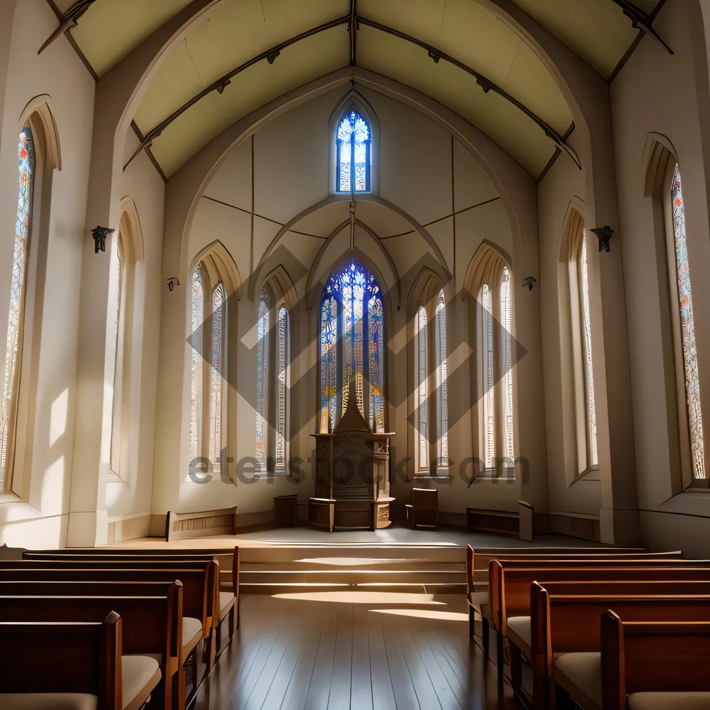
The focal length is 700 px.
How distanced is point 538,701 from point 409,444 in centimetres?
926

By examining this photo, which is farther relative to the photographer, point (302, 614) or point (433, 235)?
point (433, 235)

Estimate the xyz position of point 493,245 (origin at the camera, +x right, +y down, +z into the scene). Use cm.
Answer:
(215, -171, 1091)

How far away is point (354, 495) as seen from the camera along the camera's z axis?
10875mm

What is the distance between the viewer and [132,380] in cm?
927

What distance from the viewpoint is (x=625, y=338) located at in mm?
7688

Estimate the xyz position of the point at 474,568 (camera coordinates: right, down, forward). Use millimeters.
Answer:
(1273, 2273, 7438)

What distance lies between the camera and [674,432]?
6.80 meters

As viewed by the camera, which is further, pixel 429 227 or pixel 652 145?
pixel 429 227

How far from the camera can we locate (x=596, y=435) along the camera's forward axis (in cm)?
871

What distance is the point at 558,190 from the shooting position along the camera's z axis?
9695mm

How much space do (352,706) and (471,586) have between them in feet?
6.14

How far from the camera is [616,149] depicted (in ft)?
26.1

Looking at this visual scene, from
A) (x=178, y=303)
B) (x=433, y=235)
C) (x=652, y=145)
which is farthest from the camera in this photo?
(x=433, y=235)

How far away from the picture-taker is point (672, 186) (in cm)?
708

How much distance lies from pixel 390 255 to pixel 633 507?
23.0ft

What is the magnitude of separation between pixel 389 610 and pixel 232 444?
18.0 feet

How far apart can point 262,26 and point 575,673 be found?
875cm

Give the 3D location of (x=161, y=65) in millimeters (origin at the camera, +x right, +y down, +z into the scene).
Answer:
(-2400, -3590, 8695)

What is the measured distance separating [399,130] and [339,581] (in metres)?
7.78

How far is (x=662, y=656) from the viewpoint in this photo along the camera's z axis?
248 cm

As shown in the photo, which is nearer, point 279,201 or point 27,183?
point 27,183

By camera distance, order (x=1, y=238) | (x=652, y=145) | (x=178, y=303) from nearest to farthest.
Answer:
(x=1, y=238)
(x=652, y=145)
(x=178, y=303)
